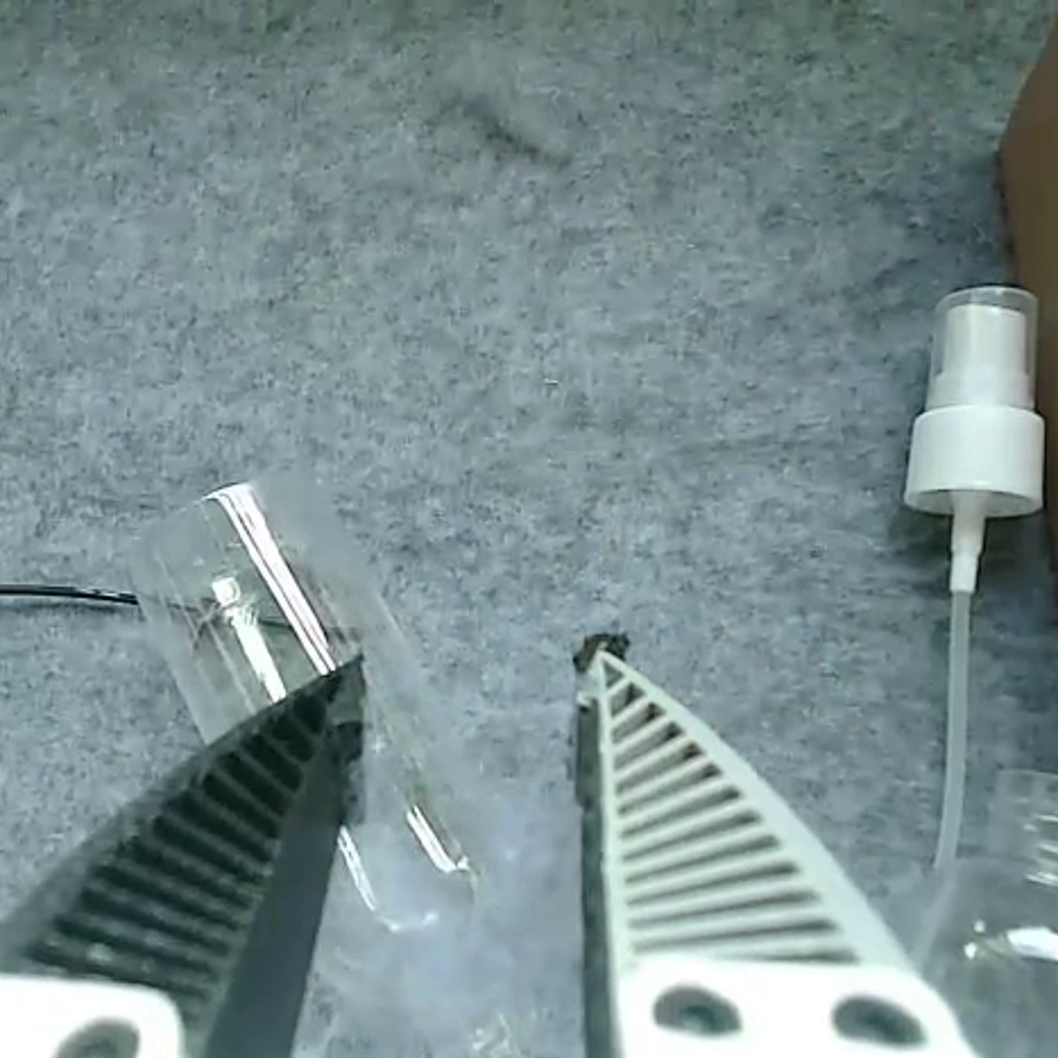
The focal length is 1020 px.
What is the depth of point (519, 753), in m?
0.203
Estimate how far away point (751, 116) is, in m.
0.237
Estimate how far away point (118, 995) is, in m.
0.078
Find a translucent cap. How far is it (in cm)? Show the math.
Location: (986, 327)
Edge pixels: (980, 403), (984, 286)
Apparent size = sqrt((984 - 980)^2 + (403 - 286)^2) = 117 px
Physical size ≈ 2.3 cm
Distance from the camera = focal length * physical size / apparent size = 1020 * 2.3 / 117 = 20.1 cm
